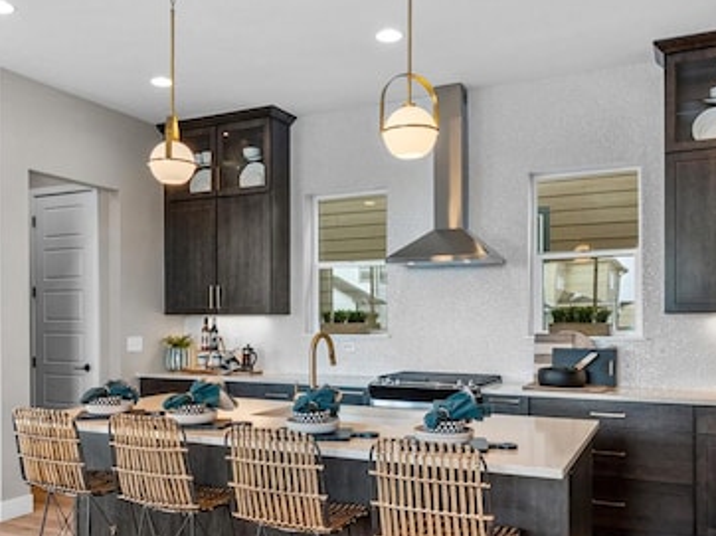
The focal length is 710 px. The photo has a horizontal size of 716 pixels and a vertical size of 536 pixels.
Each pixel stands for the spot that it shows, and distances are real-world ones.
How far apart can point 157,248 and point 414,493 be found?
4.61 m

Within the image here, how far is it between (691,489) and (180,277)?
430 cm

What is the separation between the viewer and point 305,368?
6031 millimetres

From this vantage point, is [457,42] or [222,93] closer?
[457,42]

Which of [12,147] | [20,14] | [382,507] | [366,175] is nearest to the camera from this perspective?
[382,507]

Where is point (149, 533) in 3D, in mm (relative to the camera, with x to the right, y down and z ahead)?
(-1004, 1275, 3293)

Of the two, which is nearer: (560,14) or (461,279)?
(560,14)

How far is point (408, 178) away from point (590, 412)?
89.6 inches

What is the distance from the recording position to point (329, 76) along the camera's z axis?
5139 mm

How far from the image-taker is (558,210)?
5.28 meters

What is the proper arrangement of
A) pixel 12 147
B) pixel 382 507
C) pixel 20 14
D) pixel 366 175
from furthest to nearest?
1. pixel 366 175
2. pixel 12 147
3. pixel 20 14
4. pixel 382 507

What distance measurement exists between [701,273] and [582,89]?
1532 millimetres

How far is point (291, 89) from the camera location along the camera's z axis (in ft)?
17.9

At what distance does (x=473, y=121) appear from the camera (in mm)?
5462

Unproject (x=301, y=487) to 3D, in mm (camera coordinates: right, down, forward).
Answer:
(-202, 783, 2473)

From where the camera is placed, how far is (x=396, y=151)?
295 centimetres

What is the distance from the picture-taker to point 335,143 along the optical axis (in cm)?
597

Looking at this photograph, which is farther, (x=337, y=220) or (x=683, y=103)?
(x=337, y=220)

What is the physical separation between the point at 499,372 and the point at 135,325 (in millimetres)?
3073

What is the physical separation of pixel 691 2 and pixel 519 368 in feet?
8.26

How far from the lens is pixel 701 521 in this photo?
163 inches

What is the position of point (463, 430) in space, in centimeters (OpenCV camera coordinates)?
(39, 60, 261)

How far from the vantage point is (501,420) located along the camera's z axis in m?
3.39
